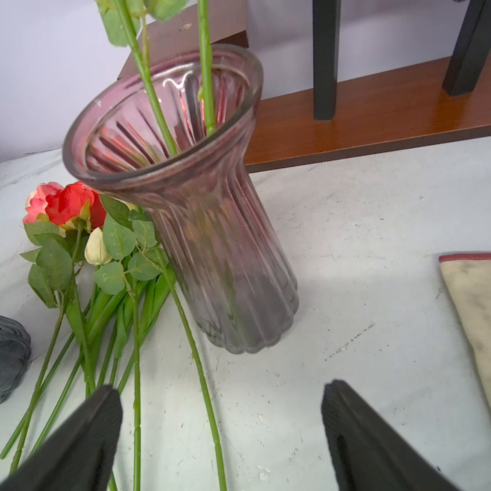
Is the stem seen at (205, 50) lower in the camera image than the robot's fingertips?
No.
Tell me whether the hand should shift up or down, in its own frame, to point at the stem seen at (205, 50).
Up.
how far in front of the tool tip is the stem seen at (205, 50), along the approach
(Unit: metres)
0.101m.
